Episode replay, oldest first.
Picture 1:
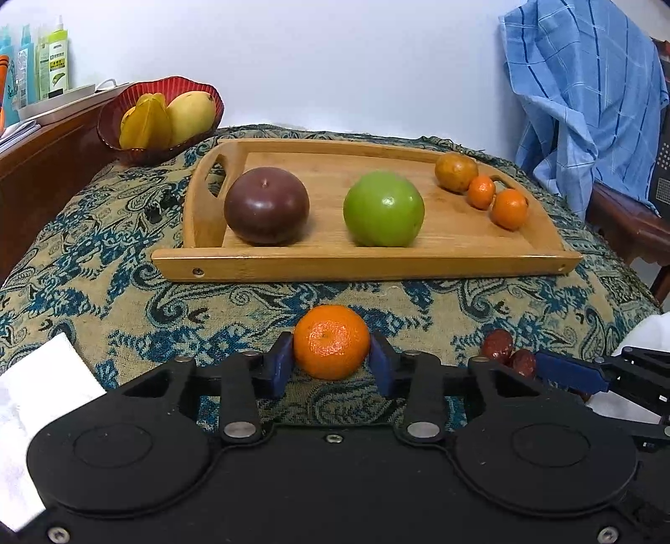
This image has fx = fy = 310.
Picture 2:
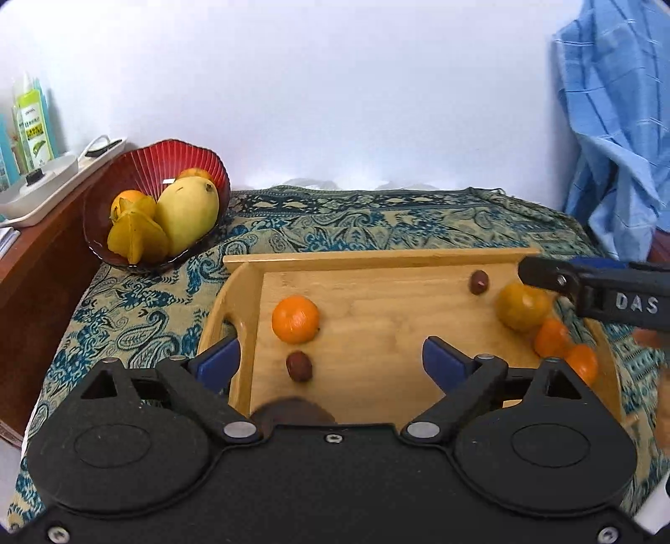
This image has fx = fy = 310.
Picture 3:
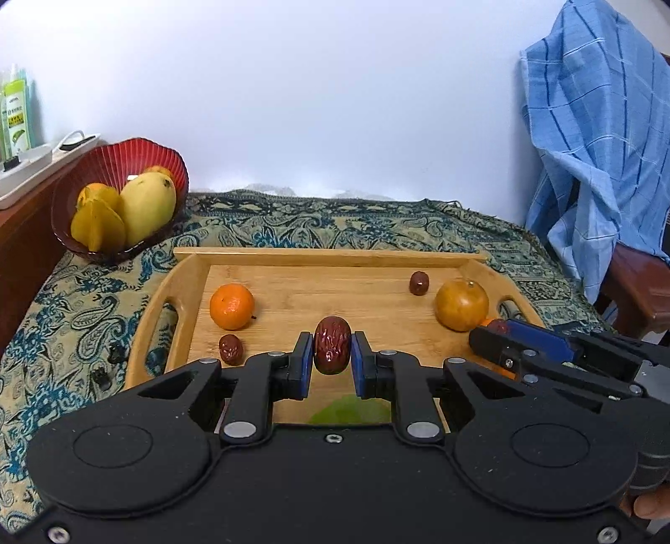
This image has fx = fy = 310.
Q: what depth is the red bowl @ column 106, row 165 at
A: 0.390m or so.
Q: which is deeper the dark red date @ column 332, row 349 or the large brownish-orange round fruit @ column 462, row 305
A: The large brownish-orange round fruit sits farther back.
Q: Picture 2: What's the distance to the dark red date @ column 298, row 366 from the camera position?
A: That's 0.227m.
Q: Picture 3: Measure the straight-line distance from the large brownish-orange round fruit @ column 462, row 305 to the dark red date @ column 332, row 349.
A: They're about 0.175m apart.
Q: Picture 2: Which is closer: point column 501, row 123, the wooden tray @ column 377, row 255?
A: The wooden tray @ column 377, row 255 is nearer.
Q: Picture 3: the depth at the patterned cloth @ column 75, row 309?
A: It's about 0.261m away.
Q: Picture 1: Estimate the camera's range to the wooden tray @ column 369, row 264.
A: 0.212m, roughly.
